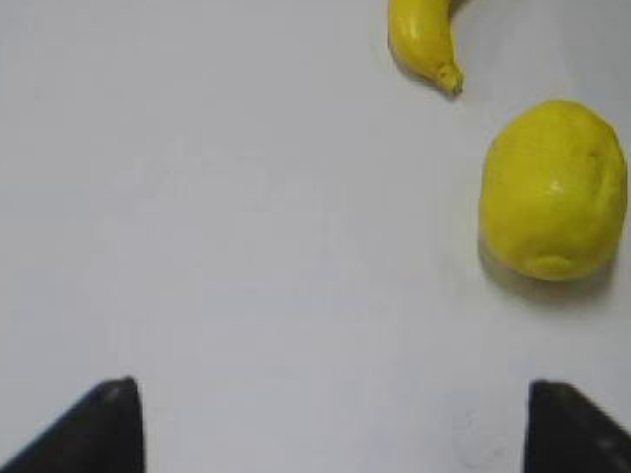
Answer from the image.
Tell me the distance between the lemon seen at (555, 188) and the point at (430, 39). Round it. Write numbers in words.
Fifteen centimetres.
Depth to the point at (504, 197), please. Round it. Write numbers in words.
Thirty-eight centimetres.
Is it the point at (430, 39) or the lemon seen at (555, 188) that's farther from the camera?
The point at (430, 39).
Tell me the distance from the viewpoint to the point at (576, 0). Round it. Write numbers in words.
Fifty-three centimetres.
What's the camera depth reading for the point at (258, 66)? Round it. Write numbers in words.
Fifty-two centimetres.
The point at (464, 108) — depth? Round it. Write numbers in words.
Forty-eight centimetres.
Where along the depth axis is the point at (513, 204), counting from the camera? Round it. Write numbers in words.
Thirty-seven centimetres.
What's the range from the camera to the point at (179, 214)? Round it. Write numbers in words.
Forty-five centimetres.
